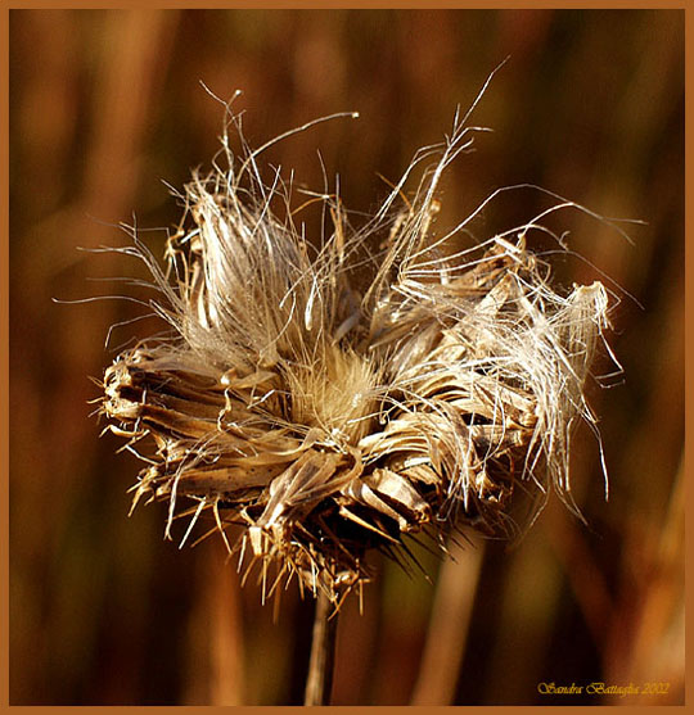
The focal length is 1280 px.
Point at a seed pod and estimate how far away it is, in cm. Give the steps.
Pixel: (348, 378)
Endpoints: (106, 378), (587, 374)
Apparent size = sqrt((587 - 106)^2 + (378 - 374)^2) = 481 px
Actual size: about 4.0 cm
Distance = focal length * actual size / apparent size = 1280 * 4.0 / 481 = 10.6 cm
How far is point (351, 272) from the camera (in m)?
0.117
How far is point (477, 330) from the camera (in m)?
0.106
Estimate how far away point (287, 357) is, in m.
0.111
